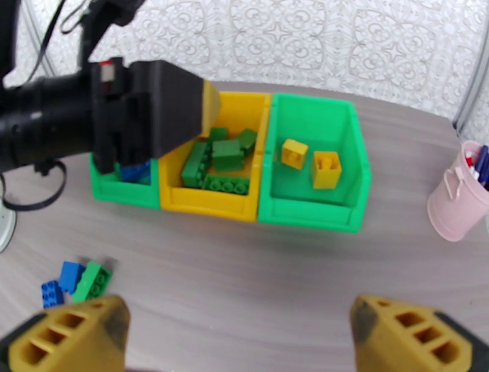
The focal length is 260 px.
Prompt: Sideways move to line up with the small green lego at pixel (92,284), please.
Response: My estimate is 0.183 meters left.

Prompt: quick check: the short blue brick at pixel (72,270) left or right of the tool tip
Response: Hmm, left.

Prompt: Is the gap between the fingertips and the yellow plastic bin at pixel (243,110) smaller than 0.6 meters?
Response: yep

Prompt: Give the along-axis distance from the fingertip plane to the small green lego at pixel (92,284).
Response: 0.112 meters more.

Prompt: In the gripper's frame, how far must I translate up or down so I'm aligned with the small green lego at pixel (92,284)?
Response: For the arm to point straight at the small green lego at pixel (92,284), its up/down shift in the gripper's frame is 0.135 meters down.

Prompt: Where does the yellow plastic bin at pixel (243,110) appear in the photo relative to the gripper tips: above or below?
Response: In the photo, the yellow plastic bin at pixel (243,110) is above the gripper tips.

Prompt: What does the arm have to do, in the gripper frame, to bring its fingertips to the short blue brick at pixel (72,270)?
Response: It's 0.222 meters left, 0.131 meters down and 0.125 meters forward.

